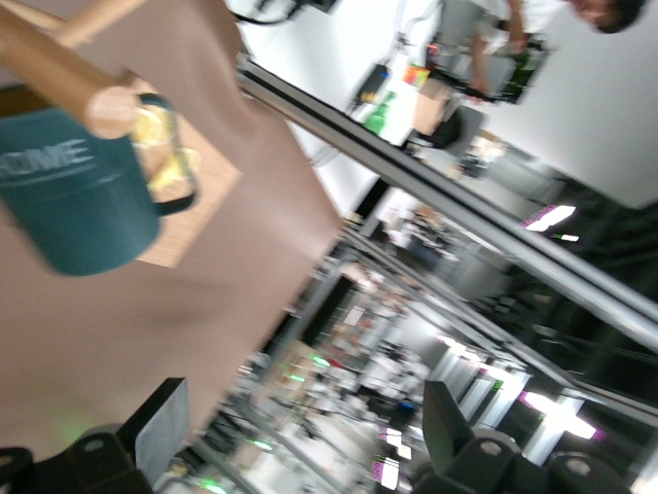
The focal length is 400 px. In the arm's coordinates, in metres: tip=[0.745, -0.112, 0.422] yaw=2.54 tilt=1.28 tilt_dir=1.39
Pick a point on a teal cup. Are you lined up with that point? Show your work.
Teal cup: pixel (74, 190)
Where the gripper would land if lowered vertically: (55, 205)
Offset right in the picture ~ 0.012 m
Offset up in the picture ~ 0.002 m
Picture right, in the arm's axes = (cos(yaw), sin(yaw)) = (cos(2.54), sin(2.54)) = (-0.824, 0.566)
Picture up, in the arm's axes = (-sin(yaw), cos(yaw)) = (-0.566, -0.824)
Move = offset right * picture right + offset up * picture up = 0.012 * (-0.824, 0.566) + 0.002 * (-0.566, -0.824) = (-0.011, 0.005) m
Goal = tip + move = (0.745, -0.112) + (-0.011, 0.005) = (0.734, -0.107) m
Distance to move = sqrt((-0.011)**2 + 0.005**2) = 0.012 m
Lined up (within 0.02 m)? 0.012 < 0.02, so yes
